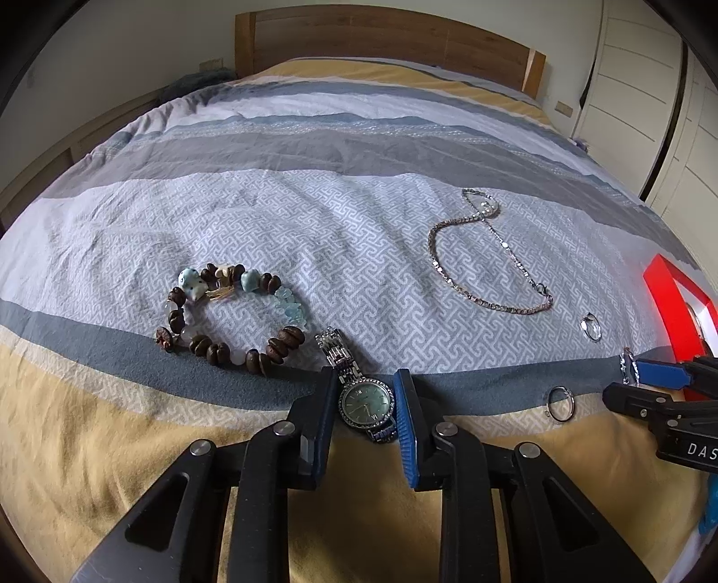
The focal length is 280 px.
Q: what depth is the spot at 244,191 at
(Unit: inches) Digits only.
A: 7.6
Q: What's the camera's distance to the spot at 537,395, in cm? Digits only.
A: 11.1
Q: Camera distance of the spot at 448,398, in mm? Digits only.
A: 110
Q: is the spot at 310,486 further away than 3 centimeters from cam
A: Yep
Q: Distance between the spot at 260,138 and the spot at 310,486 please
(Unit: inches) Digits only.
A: 14.4
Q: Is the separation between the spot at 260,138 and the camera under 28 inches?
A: Yep
